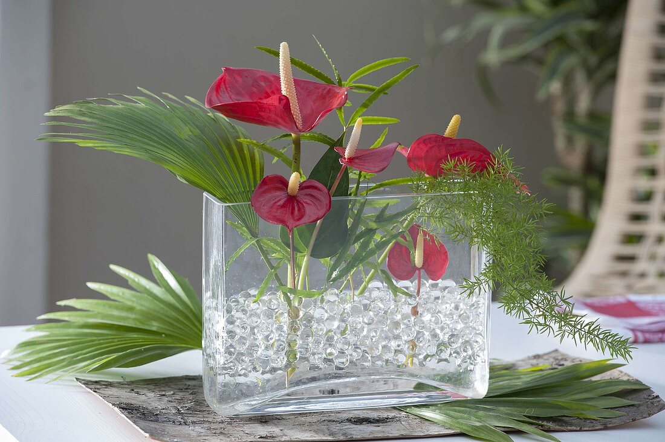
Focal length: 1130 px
**Question:** What's the depth of the asparagus fern sprig in this frame in inches? Tell me briefly.
**Answer:** 35.2 inches, roughly.

**Question:** Tell me the distance from the camera to the clear glass vase at pixel x=337, y=313. I need it in inches. Answer in a sentence.
**Answer:** The camera is 34.4 inches from the clear glass vase at pixel x=337, y=313.

**Question:** Now find how far the clear glass vase at pixel x=337, y=313 is from the green stem in water at pixel x=316, y=232. I need it in inches. Tell me briefly.
**Answer:** 2.6 inches or so.

**Question:** depth from camera for the green palm frond at pixel x=170, y=142
I need it in inches. Tell me briefly.
**Answer:** 34.8 inches or so.

**Question:** Could you estimate how far the green stem in water at pixel x=316, y=232 is from the camera in inches? Tell me briefly.
**Answer:** Maybe 33.9 inches.

**Question:** What's the camera's distance to the spot at pixel x=331, y=346 in inches? Tell me briefly.
**Answer:** Approximately 34.6 inches.

